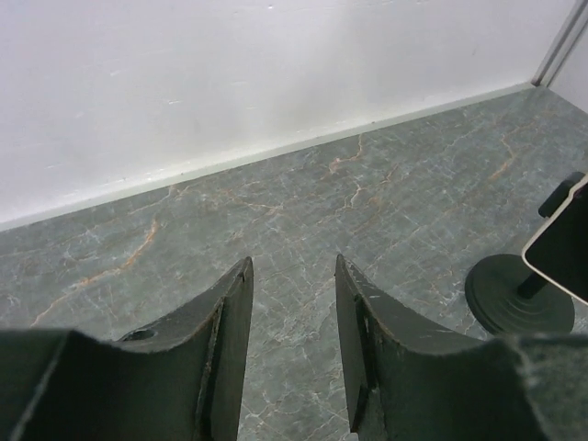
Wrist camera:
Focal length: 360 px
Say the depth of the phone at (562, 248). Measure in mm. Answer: 279 mm
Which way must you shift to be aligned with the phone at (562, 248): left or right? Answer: right
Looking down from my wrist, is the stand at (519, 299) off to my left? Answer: no
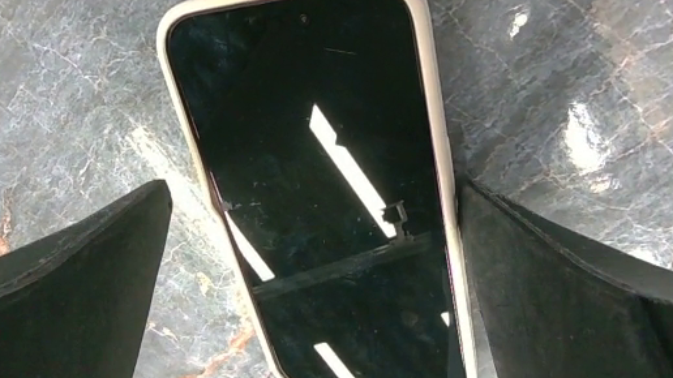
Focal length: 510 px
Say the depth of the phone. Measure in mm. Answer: 150 mm
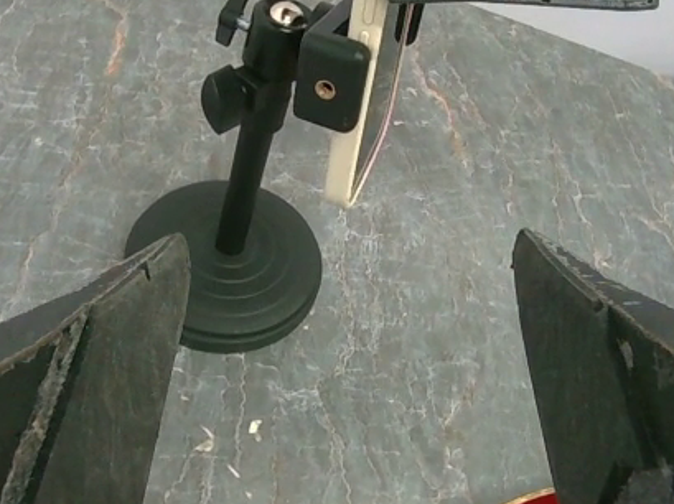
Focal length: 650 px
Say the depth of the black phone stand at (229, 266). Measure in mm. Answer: 358 mm
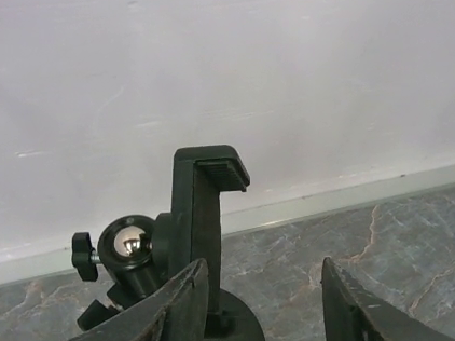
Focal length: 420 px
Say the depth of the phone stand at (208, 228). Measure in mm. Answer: 168 mm
